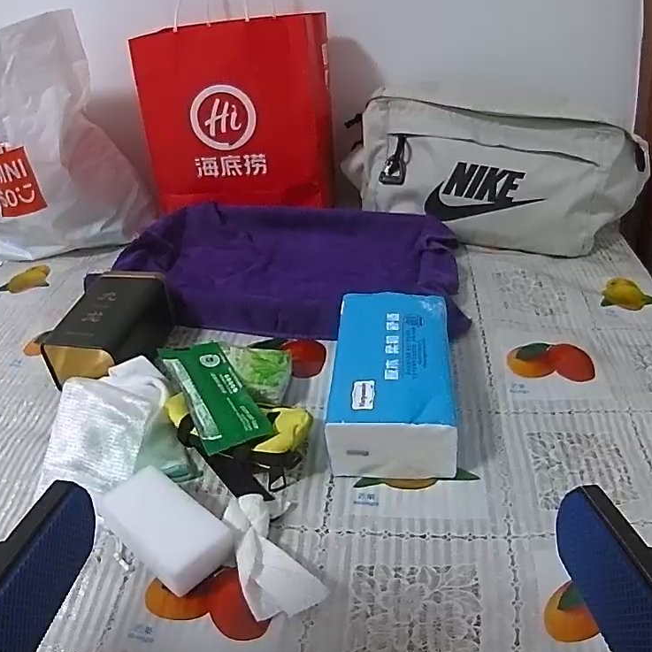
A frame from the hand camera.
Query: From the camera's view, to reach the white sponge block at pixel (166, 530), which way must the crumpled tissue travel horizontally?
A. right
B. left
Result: B
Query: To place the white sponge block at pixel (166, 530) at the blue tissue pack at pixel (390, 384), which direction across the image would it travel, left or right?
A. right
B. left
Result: A
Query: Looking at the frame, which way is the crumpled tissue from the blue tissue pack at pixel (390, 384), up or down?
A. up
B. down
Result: B
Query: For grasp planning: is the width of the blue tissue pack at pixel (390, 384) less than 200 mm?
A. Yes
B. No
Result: A
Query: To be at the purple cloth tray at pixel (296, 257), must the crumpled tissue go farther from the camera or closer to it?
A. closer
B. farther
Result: B
